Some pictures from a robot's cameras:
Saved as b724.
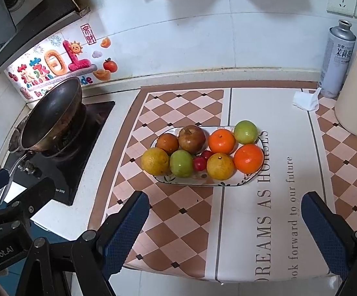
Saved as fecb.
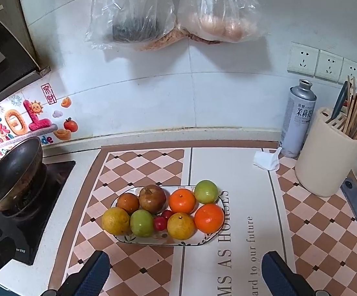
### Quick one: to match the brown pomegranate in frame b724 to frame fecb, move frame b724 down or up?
down

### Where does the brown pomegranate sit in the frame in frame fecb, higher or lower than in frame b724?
lower

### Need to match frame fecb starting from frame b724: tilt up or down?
up

